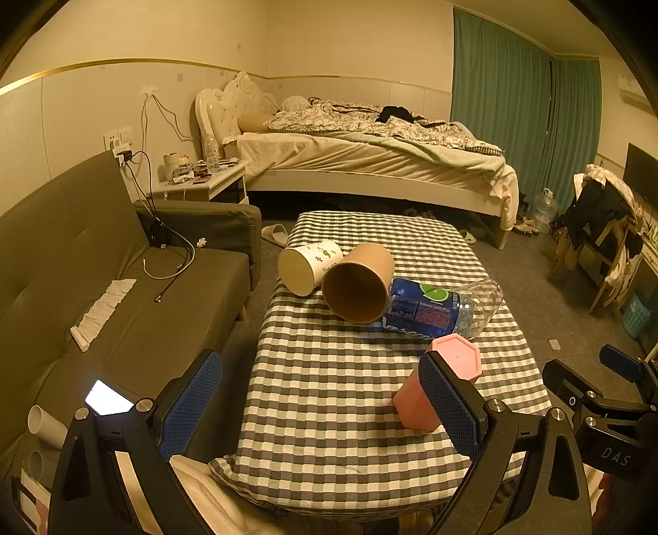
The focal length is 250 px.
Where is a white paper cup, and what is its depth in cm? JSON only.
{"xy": [309, 268], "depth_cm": 33.1}
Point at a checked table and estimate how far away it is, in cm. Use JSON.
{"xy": [329, 390], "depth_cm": 25.7}
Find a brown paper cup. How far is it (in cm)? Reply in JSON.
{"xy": [357, 283], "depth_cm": 36.1}
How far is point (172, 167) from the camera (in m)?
0.991
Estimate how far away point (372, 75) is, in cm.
202.1
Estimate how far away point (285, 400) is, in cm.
24.5
